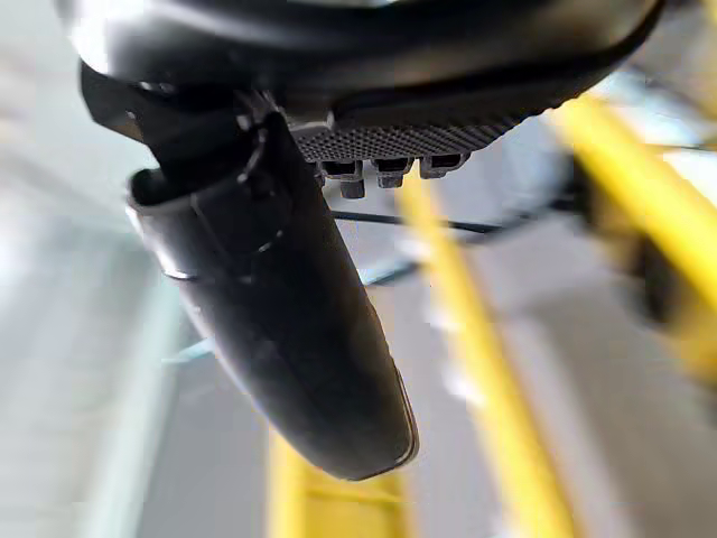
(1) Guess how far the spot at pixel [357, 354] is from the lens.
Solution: 8.8 cm.
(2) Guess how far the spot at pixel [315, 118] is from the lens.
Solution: 6.5 cm.
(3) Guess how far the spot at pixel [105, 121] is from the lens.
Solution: 6.0 cm.
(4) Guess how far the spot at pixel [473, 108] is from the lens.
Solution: 6.0 cm.
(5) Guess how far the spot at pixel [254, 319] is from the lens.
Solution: 7.0 cm.
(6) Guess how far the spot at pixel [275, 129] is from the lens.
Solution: 6.0 cm.
